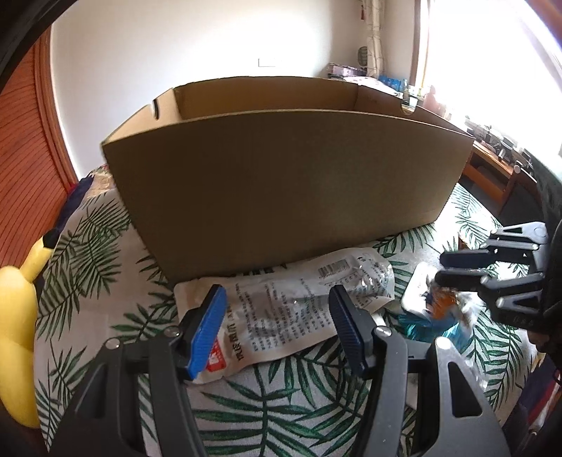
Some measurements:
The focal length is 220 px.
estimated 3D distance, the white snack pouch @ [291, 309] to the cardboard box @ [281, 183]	8.2 centimetres
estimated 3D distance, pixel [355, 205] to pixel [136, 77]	197.0 centimetres
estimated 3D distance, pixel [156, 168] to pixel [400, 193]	17.2 centimetres
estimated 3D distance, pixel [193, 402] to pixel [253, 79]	36.0 centimetres
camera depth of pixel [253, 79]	25.0 centimetres
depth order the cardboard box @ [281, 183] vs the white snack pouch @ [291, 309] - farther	the white snack pouch
